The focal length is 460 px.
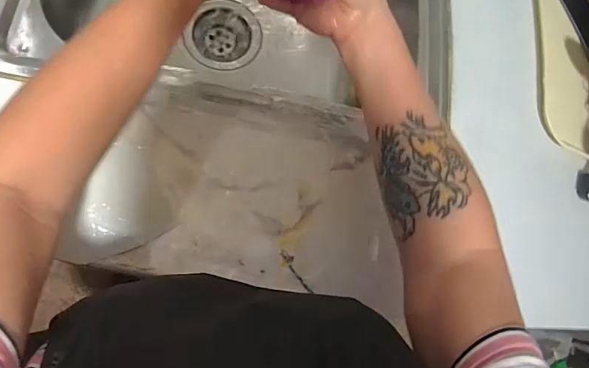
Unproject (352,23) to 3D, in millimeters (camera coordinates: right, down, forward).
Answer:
(52, -129, 359)

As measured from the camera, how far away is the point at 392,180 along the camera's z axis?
0.349 m

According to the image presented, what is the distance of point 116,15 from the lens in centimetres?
24.3

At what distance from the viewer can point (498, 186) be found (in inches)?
19.35

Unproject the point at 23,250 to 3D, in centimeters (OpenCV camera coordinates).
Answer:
(-13.7, 3.5, 20.4)

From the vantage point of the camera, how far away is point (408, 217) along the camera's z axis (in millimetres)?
341

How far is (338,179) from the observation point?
1.371 ft

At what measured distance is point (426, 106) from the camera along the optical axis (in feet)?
1.139

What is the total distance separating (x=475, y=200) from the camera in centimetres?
32.6

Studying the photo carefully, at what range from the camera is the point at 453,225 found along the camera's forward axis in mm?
320

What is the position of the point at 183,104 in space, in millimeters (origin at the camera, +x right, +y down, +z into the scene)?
(-94, -68, 379)

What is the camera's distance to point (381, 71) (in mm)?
353
